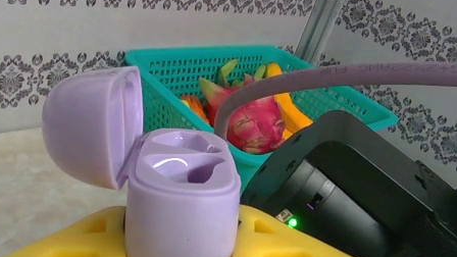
Operator: Suppose the robot is aiming for the lid but is positioned above the dragon fruit at pixel (255, 131) by mistake. To fix this, should it move left or right?
Robot: left
Operator: If the box drawn around the dragon fruit at pixel (255, 131) is expanded until it covers the lid too, which vertical edge of the box stays where it was, the right or left one?
Robot: right
